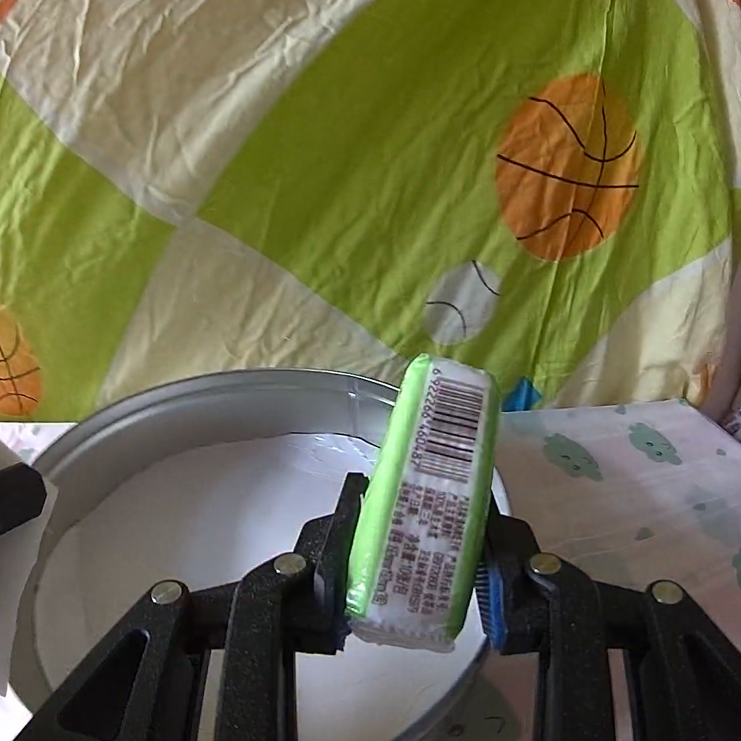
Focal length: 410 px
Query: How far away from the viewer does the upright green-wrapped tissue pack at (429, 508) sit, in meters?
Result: 0.084 m
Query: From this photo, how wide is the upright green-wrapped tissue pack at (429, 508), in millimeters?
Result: 27 mm
